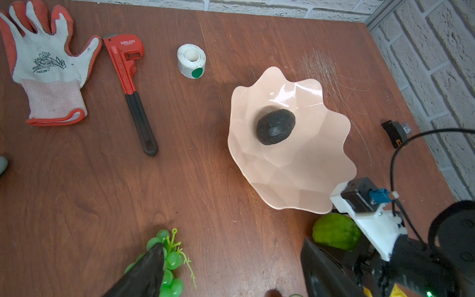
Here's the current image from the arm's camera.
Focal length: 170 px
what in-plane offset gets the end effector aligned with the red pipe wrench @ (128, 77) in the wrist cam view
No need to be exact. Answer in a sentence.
You'd go 18 cm left and 7 cm up.
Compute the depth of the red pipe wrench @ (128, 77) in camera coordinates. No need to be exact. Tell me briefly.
30 cm, roughly.
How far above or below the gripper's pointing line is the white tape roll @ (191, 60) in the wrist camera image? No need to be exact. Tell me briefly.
Estimate: 9 cm up.
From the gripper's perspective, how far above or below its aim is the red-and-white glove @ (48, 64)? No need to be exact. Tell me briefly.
Approximately 9 cm up.
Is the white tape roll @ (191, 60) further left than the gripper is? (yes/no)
yes
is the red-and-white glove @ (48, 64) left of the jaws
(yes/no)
yes
